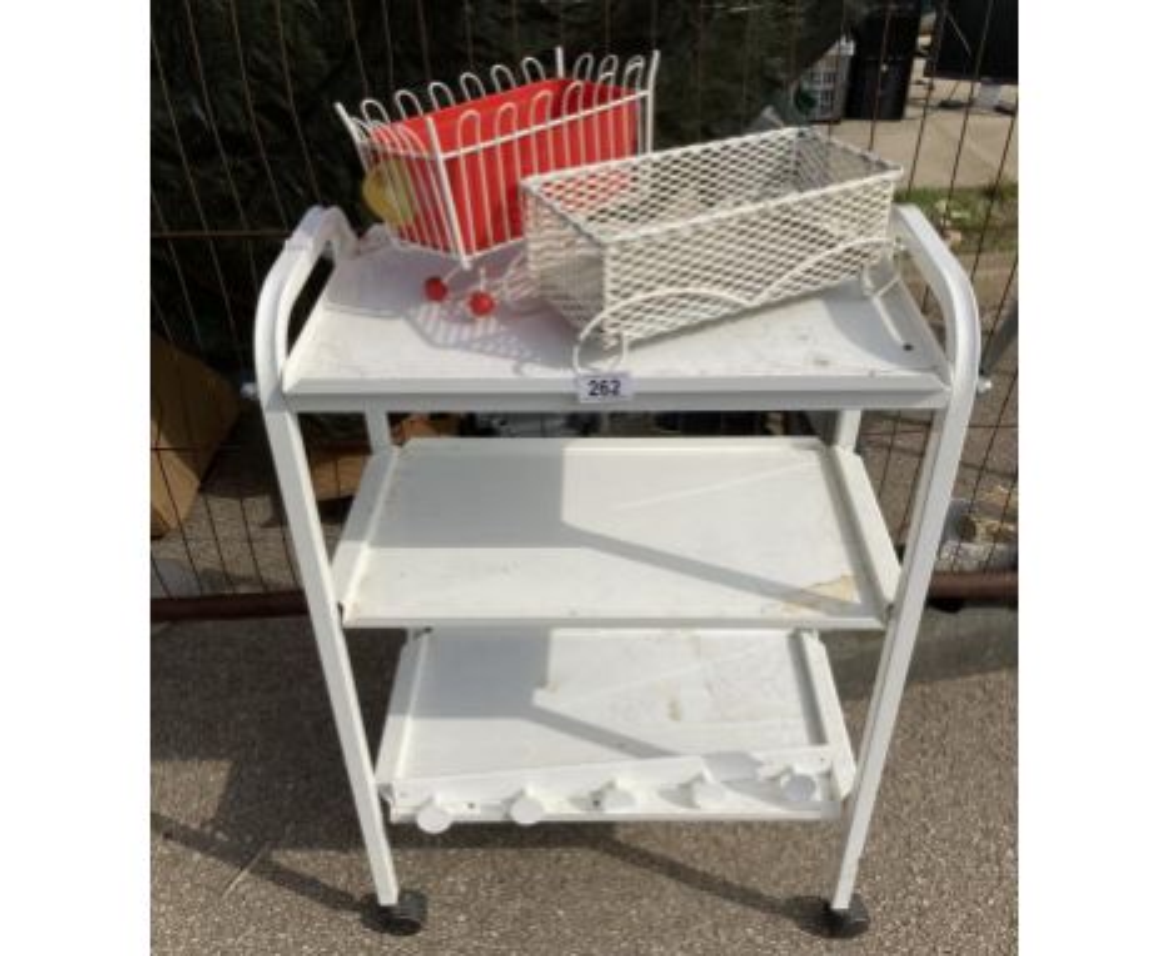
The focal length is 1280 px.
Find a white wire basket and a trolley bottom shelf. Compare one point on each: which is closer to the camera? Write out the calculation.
White wire basket: at (704, 228), depth ≈ 95.0 cm
Trolley bottom shelf: at (611, 729), depth ≈ 132.9 cm
Comparison: 95.0 < 132.9
Answer: white wire basket
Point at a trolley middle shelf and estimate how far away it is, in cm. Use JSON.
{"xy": [614, 534], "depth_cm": 119.4}
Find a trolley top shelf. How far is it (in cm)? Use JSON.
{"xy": [539, 346], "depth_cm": 97.9}
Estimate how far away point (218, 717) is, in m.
1.621
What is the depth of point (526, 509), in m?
1.228
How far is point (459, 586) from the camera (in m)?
1.124
